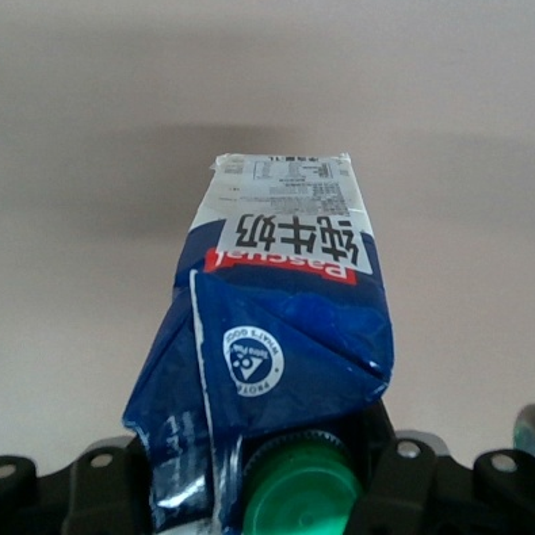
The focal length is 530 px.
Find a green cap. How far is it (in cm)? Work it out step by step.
Position in the image: (302, 488)
Edges: (245, 483), (359, 483)
Span in the image = 359 - 245 = 114 px
Actual span ≈ 2.4 cm
Distance from the camera = focal length × actual span / span in the image = 530 × 2.4 / 114 = 11.2 cm
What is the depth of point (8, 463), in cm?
10.8
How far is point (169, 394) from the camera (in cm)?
11.4
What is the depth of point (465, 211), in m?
0.482
